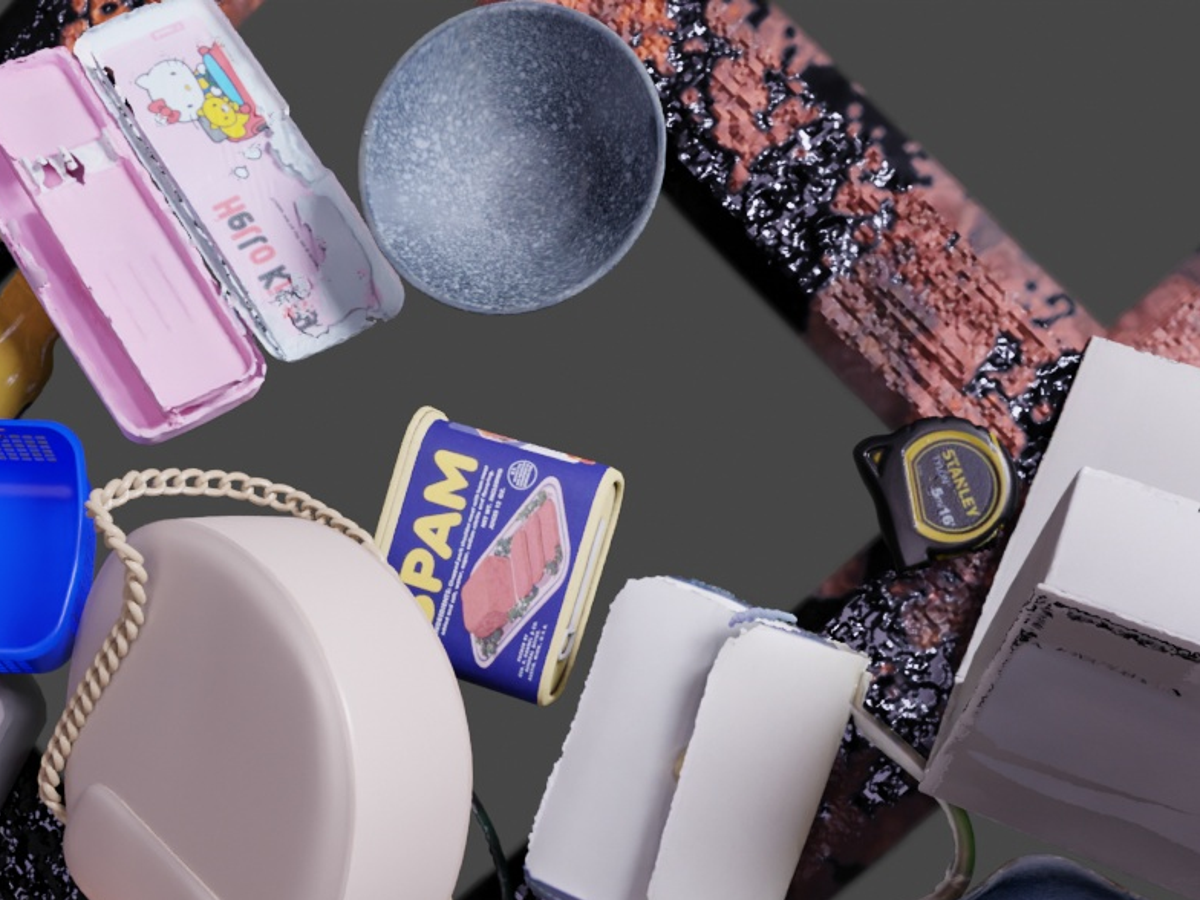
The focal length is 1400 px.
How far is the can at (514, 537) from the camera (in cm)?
63.0
